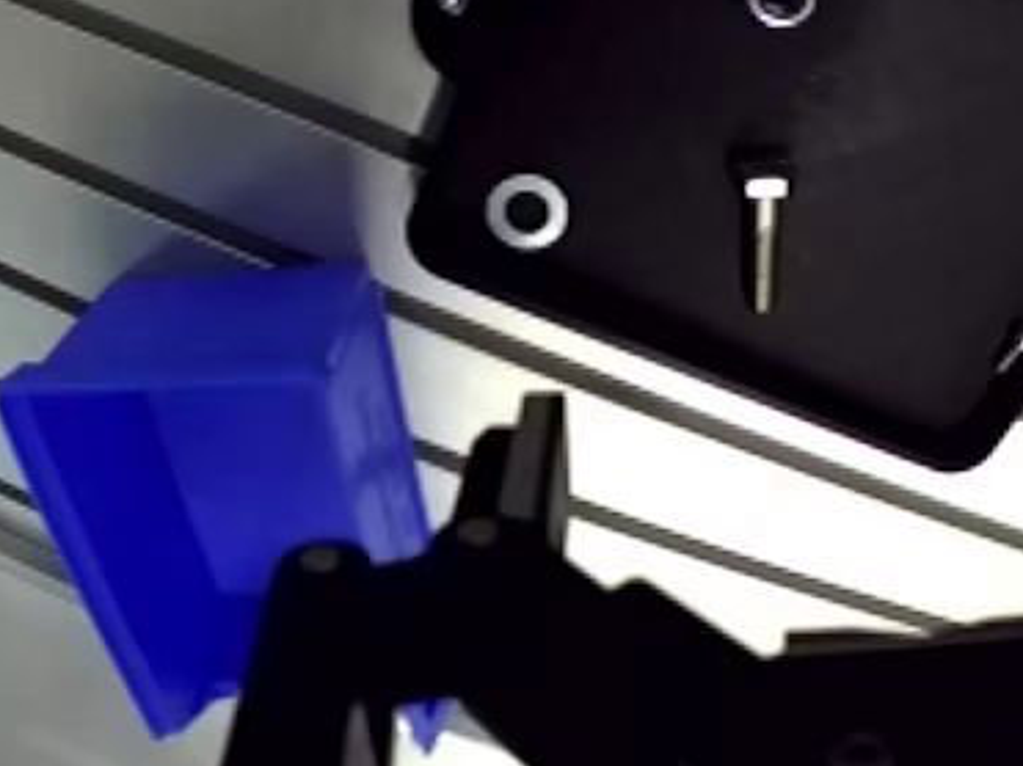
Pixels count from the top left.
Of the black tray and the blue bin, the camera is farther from the blue bin.
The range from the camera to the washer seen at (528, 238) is 0.308 m.
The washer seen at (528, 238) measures 0.023 m across.
